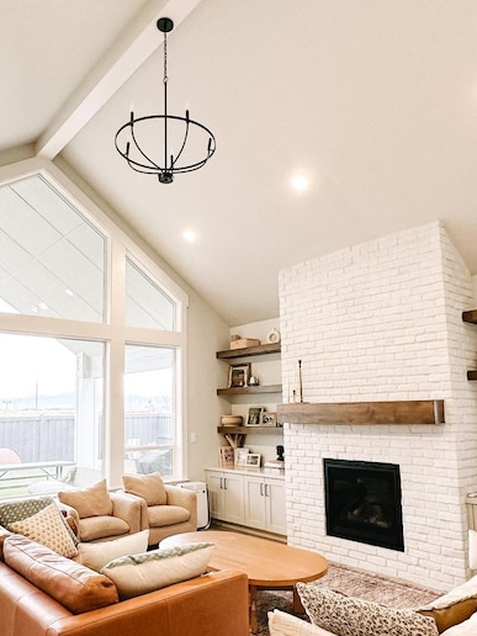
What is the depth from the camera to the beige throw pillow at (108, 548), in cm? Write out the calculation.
Edge pixels: (77, 559), (148, 545)
Real span parallel to the image plane ≈ 35.6 cm
Span in pixels = sqrt((148 - 77)^2 + (559 - 545)^2) = 72 px
Focal length ≈ 510 px
Depth = focal length * real span / span in pixels = 510 * 35.6 / 72 = 252.2 cm
